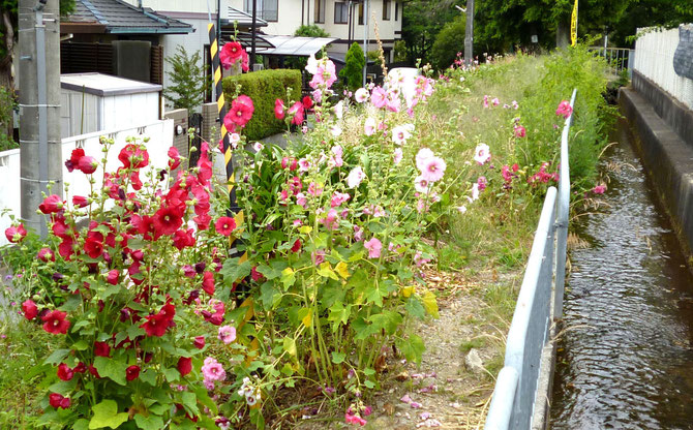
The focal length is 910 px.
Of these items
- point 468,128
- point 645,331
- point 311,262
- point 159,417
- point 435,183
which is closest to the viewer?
point 159,417

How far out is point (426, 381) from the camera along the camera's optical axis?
4.69 meters

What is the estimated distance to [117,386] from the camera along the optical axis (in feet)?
10.9

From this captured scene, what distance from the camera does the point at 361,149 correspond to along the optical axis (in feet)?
19.0

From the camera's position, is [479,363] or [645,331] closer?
[479,363]

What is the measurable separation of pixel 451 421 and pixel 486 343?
109 centimetres

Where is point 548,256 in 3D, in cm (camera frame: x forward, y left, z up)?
(457, -101, -21)

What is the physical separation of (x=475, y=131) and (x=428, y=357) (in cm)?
623

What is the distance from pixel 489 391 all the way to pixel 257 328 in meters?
1.22

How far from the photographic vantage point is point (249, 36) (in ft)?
100

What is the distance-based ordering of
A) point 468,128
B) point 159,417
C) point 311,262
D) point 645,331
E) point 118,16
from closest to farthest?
point 159,417
point 311,262
point 645,331
point 468,128
point 118,16

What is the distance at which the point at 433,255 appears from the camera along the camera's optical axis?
15.1ft

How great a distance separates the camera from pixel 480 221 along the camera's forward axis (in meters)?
7.91

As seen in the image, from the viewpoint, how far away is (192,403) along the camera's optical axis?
3383mm

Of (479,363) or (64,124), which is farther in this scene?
(64,124)

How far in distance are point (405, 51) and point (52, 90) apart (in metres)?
54.7

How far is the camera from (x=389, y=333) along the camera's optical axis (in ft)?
13.5

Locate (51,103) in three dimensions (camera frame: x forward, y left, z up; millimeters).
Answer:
(6074, 1968, 741)

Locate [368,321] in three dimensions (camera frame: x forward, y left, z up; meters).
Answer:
(4.17, -0.10, -0.49)

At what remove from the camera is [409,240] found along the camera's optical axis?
162 inches

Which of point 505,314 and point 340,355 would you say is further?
point 505,314

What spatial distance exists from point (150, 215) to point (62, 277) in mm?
388

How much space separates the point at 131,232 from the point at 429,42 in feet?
204
